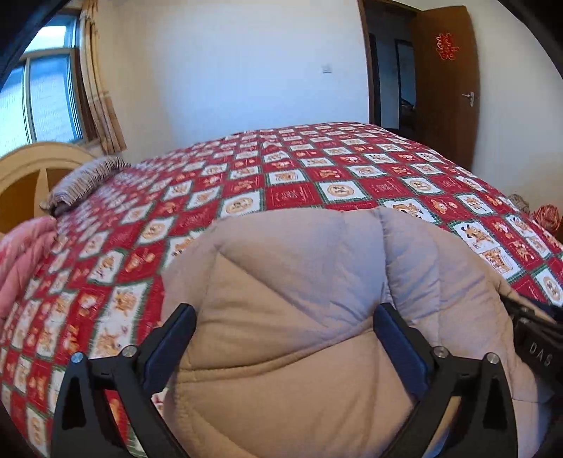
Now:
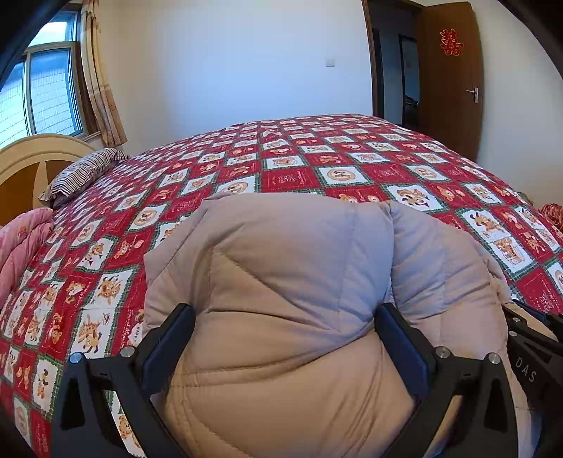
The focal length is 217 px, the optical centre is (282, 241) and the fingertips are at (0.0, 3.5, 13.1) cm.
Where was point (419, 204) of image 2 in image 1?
[413, 217]
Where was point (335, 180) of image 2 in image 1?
[335, 196]
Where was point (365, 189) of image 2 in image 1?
[363, 204]
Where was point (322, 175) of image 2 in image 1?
[323, 191]
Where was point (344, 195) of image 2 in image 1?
[344, 212]
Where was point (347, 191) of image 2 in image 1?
[346, 207]
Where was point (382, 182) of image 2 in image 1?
[379, 197]
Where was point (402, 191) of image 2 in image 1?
[398, 205]
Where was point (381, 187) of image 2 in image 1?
[378, 203]
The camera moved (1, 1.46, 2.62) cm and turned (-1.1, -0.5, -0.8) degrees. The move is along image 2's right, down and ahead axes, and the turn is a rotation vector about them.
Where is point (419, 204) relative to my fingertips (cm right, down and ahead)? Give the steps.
In image 1: (413, 217)
Lens distortion: too large to triangulate
Depth ~ 25.6 cm
Right of the camera ~ 19.2 cm
Down from the camera ~ -5.1 cm
From the fingertips = (right, down, depth) - fingertips = (19.2, -5.1, 25.6) - (0.0, 3.5, 13.1) = (19.2, -8.6, 12.5) cm
Would closing now pinch that exact spot? no
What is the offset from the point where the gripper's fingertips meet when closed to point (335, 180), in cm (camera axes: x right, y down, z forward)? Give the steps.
In image 1: (335, 196)
Lens distortion: too large to triangulate
Depth ~ 31.5 cm
Right of the camera ~ 8.1 cm
Down from the camera ~ -9.3 cm
From the fingertips = (right, down, depth) - fingertips = (8.1, -9.3, 31.5) - (0.0, 3.5, 13.1) = (8.1, -12.8, 18.4) cm
Would closing now pinch that exact spot? no
